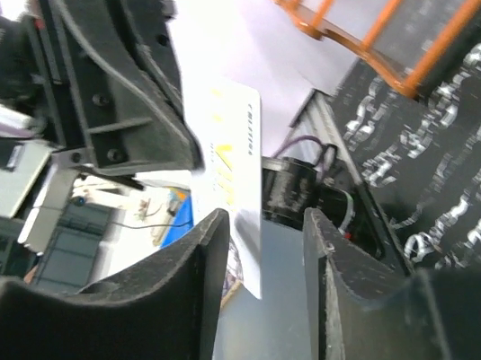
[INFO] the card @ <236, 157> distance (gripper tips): 1.0 in.
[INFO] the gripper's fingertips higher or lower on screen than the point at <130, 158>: Lower.
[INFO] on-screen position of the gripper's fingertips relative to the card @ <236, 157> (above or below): Below.
